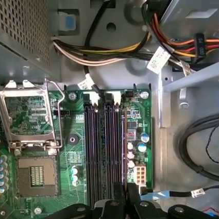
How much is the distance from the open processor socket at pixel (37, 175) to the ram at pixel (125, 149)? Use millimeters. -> 93 millimeters
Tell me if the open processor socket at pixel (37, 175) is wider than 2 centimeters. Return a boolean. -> true
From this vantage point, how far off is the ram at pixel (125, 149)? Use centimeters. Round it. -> 20 centimeters
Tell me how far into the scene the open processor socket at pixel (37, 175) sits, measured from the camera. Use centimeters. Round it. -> 21 centimeters
